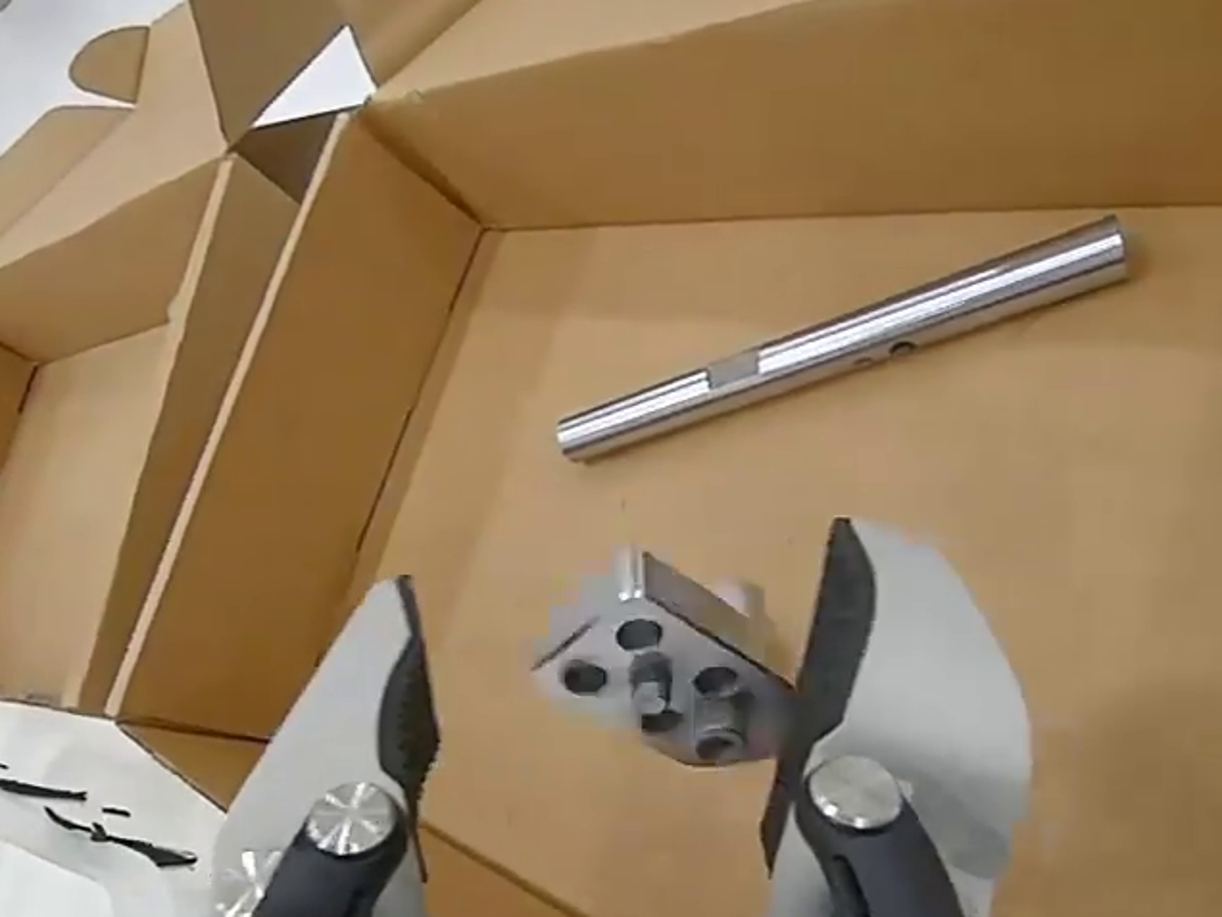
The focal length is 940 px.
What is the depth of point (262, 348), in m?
0.290
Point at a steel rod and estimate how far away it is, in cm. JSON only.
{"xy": [846, 341], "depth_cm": 23.5}
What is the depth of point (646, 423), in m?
0.268
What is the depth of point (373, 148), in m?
0.301
